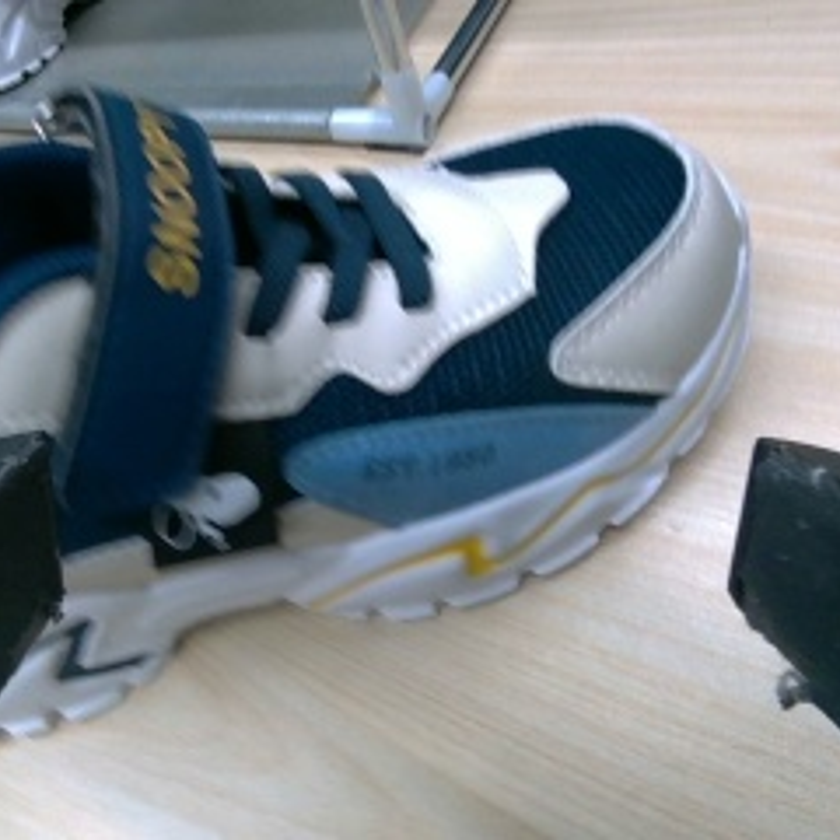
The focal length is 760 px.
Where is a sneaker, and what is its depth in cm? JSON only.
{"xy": [369, 376], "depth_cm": 13.0}
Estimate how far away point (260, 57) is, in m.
0.318
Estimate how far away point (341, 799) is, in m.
0.145
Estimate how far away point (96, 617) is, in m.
0.146
